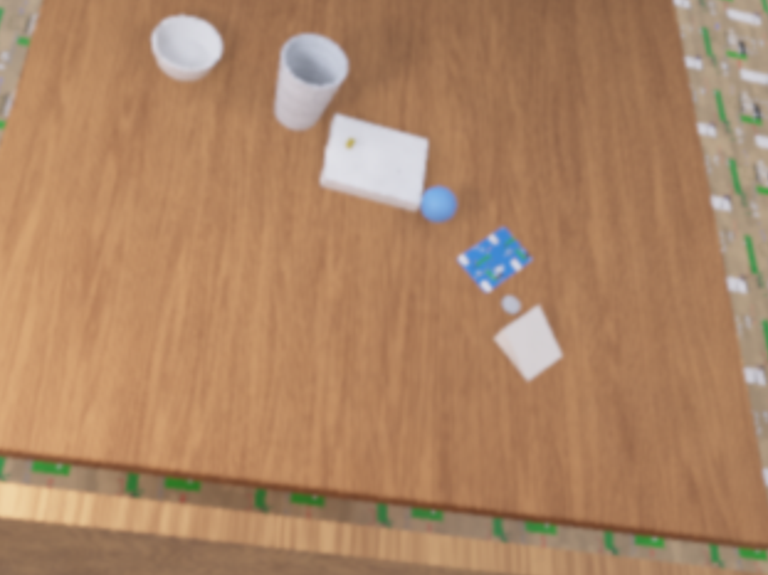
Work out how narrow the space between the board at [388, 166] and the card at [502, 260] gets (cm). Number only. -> 7.7
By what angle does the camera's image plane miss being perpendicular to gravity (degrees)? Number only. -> 32
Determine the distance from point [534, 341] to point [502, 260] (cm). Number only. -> 11.3
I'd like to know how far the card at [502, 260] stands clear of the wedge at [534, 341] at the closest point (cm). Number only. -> 4.9
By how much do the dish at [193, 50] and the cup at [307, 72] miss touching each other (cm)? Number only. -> 8.1
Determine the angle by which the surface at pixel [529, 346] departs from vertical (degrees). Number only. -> 65
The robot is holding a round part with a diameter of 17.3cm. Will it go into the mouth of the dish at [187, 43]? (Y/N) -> N
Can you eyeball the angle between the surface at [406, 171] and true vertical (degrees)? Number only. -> 90
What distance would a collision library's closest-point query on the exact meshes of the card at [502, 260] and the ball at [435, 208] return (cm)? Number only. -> 4.5
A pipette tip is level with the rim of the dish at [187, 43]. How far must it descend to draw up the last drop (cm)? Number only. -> 2.8
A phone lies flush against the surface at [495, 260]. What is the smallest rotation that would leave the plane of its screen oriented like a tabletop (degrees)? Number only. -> 0
